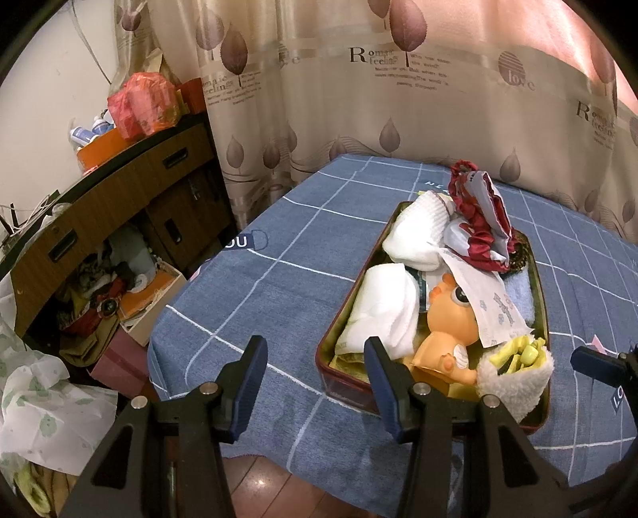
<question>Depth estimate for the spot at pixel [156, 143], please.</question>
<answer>52 cm.</answer>
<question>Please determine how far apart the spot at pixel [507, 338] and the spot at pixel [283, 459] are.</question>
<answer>19 cm.</answer>
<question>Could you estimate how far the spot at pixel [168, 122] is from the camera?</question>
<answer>52 cm.</answer>
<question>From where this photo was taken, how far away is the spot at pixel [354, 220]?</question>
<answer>35 cm.</answer>
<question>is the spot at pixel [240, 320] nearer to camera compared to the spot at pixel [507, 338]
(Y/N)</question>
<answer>N.</answer>
